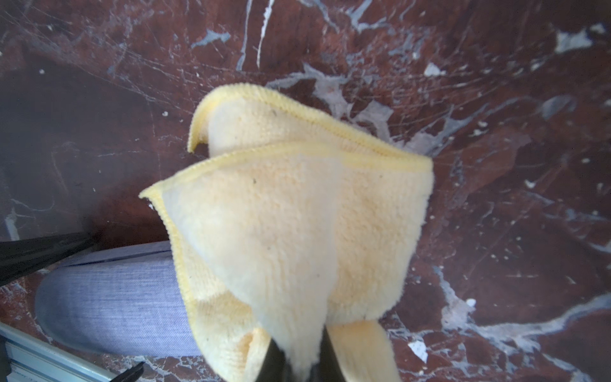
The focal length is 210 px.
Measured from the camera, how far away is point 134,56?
11.9 centimetres

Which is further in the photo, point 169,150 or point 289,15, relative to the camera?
point 169,150

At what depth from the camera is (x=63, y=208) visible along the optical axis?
159mm

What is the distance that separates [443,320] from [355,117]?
0.122 m

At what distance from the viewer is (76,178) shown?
14.9 centimetres

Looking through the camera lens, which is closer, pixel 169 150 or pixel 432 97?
pixel 432 97

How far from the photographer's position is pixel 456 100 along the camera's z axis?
0.097m

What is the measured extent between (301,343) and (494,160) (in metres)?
0.114

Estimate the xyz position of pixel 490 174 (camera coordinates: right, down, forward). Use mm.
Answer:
(92, -8, 103)

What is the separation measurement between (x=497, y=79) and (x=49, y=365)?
16.69 inches

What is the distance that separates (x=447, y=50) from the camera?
0.093 meters

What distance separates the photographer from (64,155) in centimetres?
14.6

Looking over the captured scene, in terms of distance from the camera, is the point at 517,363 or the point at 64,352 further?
the point at 64,352

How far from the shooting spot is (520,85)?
0.301 ft

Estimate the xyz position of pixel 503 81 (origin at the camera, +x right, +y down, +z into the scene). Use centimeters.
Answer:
(8.8, -4.4, 9.2)

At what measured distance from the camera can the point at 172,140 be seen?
0.421 ft

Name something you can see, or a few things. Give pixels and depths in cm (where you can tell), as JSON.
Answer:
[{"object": "yellow cloth", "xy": [280, 215]}, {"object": "case", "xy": [115, 298], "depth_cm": 12.1}]

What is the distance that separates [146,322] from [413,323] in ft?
0.511
